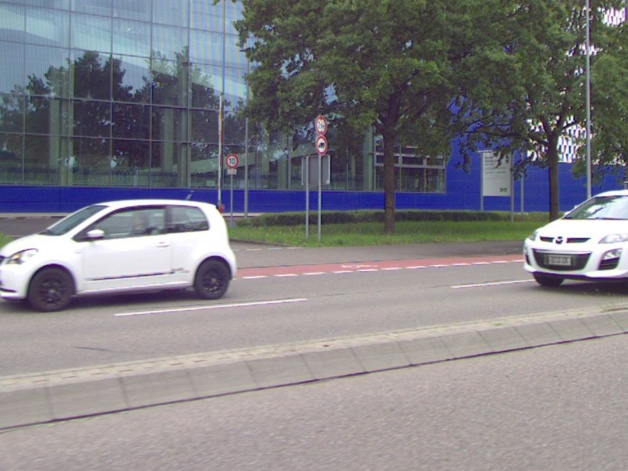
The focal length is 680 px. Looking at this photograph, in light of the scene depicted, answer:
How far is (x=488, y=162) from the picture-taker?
4139 cm

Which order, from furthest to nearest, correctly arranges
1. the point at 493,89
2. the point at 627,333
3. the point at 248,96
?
1. the point at 248,96
2. the point at 493,89
3. the point at 627,333

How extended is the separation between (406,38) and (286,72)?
572 cm

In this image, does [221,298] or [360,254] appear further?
[360,254]

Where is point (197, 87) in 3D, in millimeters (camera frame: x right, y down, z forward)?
(-11044, -13474, 63034)

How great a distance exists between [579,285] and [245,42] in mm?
18346

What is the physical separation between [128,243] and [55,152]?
48.0 m

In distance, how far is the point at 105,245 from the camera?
9311 millimetres

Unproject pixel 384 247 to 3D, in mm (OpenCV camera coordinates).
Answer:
(1972, 310, 20166)

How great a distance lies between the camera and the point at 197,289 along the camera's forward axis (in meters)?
10.9

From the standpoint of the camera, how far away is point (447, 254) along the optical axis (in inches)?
718

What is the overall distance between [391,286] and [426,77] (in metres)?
12.1

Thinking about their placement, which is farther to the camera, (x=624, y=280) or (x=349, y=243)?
(x=349, y=243)

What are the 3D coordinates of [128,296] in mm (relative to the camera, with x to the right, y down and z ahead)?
(-2724, 853, 9829)

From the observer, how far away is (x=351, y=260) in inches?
662

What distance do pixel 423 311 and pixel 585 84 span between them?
943 inches

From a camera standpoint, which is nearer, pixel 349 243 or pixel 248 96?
pixel 349 243

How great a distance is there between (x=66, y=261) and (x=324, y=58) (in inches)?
570

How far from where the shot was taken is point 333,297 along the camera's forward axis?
10.1 meters

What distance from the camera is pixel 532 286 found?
11.4 metres

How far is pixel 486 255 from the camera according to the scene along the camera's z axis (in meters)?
18.2

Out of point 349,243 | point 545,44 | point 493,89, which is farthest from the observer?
point 545,44

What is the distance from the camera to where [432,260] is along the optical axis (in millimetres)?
16637
